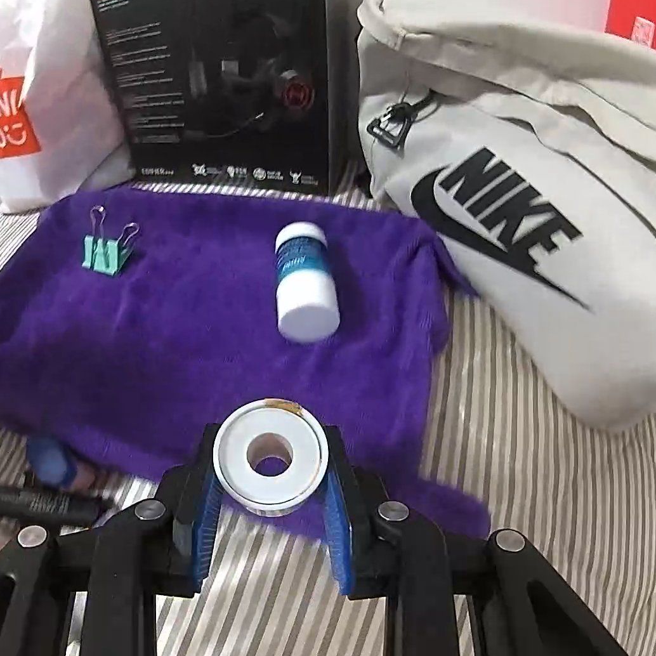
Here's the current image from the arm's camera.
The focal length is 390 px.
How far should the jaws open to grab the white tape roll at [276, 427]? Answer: 0.030 m
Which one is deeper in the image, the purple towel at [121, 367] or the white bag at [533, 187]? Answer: the purple towel
